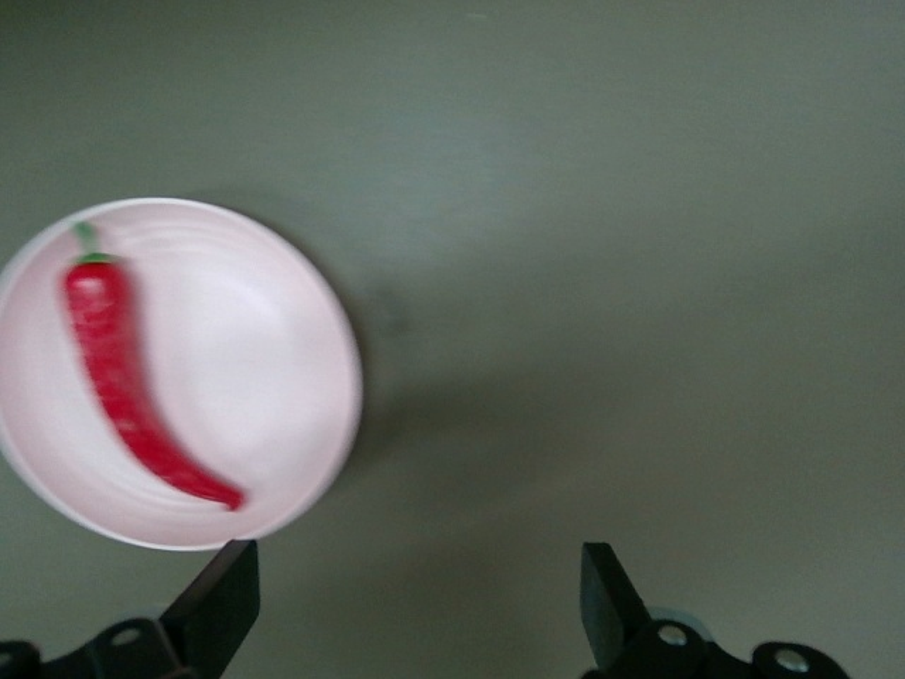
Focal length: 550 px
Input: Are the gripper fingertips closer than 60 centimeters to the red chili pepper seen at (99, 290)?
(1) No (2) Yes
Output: (2) Yes
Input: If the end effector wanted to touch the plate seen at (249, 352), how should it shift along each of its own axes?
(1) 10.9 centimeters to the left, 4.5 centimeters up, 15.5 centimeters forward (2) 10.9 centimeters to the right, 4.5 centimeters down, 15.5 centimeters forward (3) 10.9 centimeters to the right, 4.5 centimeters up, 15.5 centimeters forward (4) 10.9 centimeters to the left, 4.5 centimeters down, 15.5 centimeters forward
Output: (1) 10.9 centimeters to the left, 4.5 centimeters up, 15.5 centimeters forward
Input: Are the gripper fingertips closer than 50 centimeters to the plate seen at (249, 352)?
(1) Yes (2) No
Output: (1) Yes
